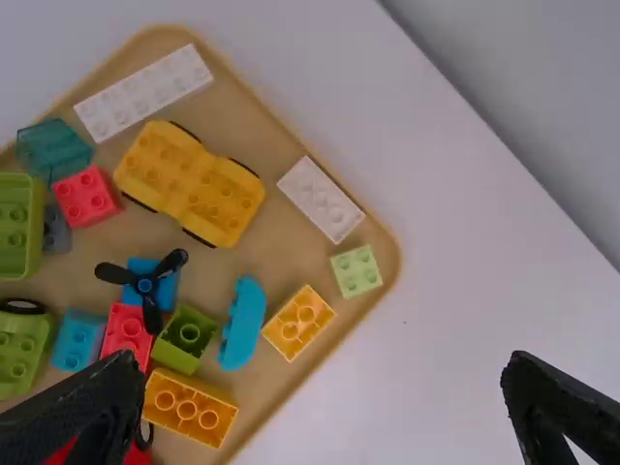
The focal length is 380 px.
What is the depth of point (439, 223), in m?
0.315
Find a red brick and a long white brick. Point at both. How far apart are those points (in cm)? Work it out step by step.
Red brick: at (87, 195), depth ≈ 25.6 cm
Long white brick: at (143, 93), depth ≈ 27.5 cm
Gap in the image plane ≈ 8.2 cm
Depth gap = 27.5 − 25.6 = 1.9 cm
Total distance = √(gap in the image plane² + depth gap²) = √(8.2² + 1.9²) = 8.4 cm
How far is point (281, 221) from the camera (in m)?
0.293
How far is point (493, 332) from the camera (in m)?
0.317
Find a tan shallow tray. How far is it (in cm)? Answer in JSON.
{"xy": [282, 237], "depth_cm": 29.2}
